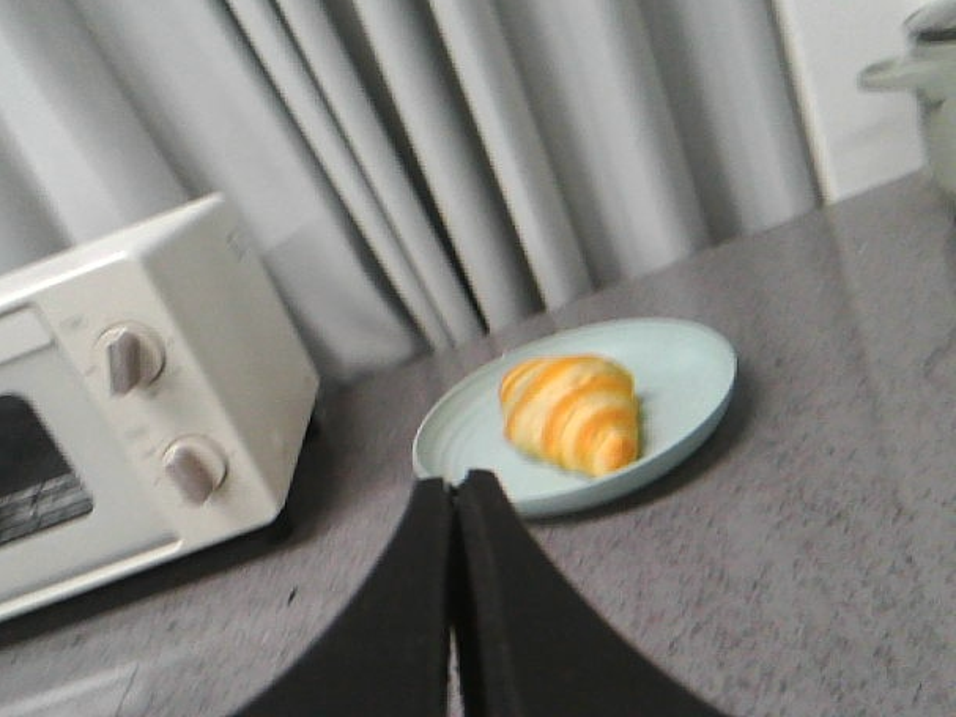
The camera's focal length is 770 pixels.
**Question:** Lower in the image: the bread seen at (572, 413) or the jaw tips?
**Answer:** In the image, the jaw tips appear lower than the bread seen at (572, 413).

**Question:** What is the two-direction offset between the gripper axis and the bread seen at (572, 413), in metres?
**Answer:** Go 0.067 m to the right and 0.127 m down.

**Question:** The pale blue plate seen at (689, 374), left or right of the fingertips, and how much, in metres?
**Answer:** It's 0.148 m to the right.

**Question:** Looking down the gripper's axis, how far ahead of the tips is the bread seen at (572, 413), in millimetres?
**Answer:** It's 283 mm.

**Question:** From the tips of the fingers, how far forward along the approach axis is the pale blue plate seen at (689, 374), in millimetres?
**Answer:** Roughly 338 mm.

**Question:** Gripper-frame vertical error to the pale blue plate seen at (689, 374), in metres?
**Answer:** Move 0.128 m down.

